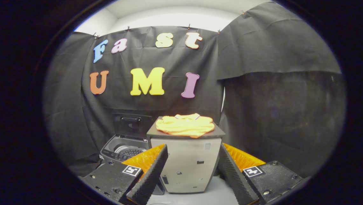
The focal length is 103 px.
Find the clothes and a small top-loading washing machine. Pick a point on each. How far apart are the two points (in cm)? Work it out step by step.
Clothes: at (185, 125), depth ≈ 48.5 cm
Small top-loading washing machine: at (125, 148), depth ≈ 61.8 cm
Offset across the image ≈ 61.9 cm
Depth offset = 61.8 − 48.5 = 13.3 cm
Distance = √(offset across the image² + depth offset²) = √(61.9² + 13.3²) = 63.3 cm
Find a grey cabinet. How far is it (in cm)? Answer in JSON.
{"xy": [189, 164], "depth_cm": 46.9}
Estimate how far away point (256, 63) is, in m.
0.472
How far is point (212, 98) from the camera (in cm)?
104.7
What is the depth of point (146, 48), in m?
0.829
